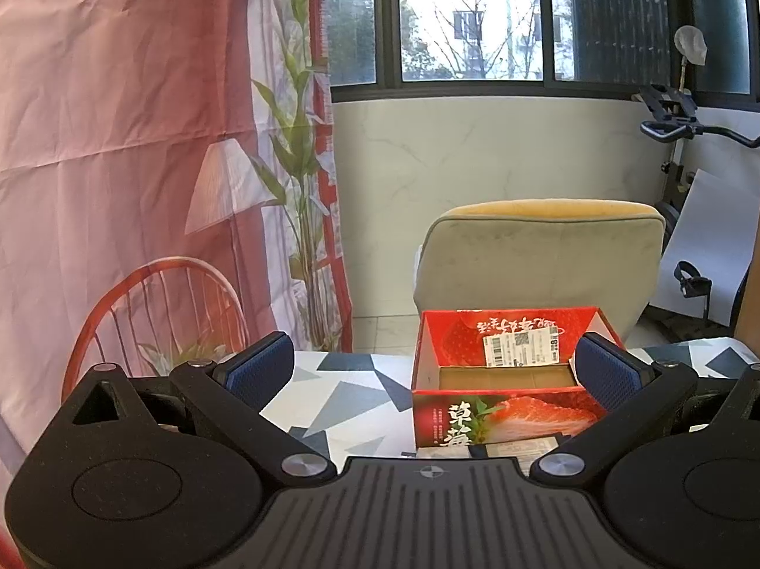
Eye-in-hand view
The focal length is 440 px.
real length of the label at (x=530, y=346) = 13.0 cm
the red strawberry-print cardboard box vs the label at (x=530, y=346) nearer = the red strawberry-print cardboard box
